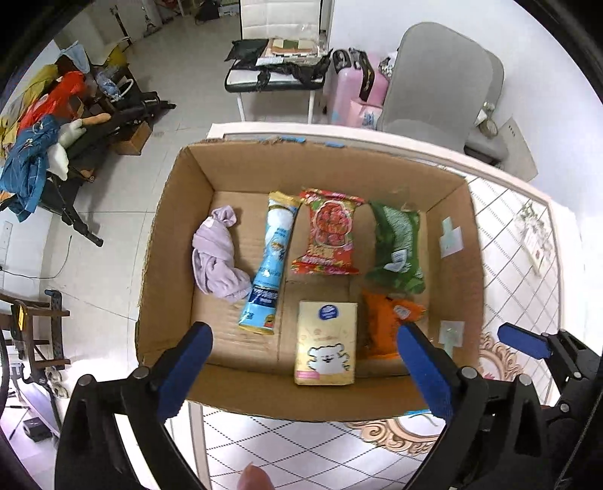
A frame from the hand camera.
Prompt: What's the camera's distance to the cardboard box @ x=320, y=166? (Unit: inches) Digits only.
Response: 9.5

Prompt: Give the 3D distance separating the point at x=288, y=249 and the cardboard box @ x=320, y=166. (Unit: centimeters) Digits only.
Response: 11.3

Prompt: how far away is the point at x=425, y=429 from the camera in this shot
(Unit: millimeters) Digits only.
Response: 248

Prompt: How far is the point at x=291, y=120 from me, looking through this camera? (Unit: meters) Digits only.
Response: 1.192

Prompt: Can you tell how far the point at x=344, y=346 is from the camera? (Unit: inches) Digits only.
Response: 9.0

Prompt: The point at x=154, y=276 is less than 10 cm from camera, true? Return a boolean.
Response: false

